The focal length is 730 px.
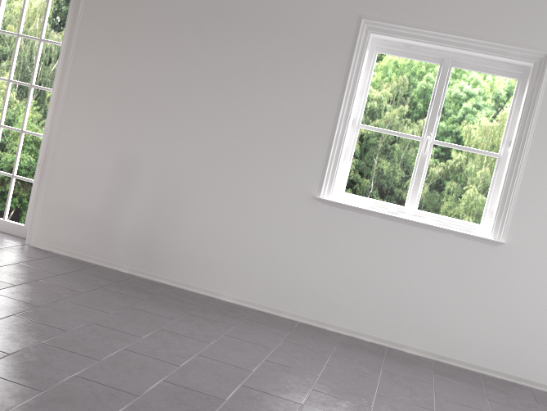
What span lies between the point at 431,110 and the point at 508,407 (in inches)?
77.7

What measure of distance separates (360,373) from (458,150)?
5.73 ft

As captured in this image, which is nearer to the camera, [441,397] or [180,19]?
[441,397]

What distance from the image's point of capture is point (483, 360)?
473 cm

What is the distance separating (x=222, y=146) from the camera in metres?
5.05

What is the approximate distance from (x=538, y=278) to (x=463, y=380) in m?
0.82

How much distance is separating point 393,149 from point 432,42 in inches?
29.5

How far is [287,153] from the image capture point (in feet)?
16.3

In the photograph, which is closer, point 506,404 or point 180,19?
point 506,404

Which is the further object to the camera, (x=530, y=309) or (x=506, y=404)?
(x=530, y=309)

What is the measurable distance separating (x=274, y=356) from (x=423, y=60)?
89.9 inches

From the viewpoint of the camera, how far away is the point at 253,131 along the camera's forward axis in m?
5.00

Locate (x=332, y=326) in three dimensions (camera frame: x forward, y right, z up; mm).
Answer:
(4925, 397, -816)

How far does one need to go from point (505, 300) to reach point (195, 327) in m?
2.01

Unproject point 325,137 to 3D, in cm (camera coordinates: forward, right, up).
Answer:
(490, 35, 46)

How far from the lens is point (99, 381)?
9.89 ft

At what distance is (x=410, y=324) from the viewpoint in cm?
482

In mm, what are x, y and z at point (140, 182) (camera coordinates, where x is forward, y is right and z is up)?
(5183, -958, 167)

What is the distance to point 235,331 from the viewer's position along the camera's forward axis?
430cm

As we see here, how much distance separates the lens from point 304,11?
193 inches

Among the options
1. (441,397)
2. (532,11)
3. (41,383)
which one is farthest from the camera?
(532,11)

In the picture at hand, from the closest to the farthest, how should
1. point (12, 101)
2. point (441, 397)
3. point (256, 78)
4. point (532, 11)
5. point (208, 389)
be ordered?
1. point (208, 389)
2. point (441, 397)
3. point (532, 11)
4. point (256, 78)
5. point (12, 101)

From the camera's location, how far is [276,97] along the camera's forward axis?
4.96 meters
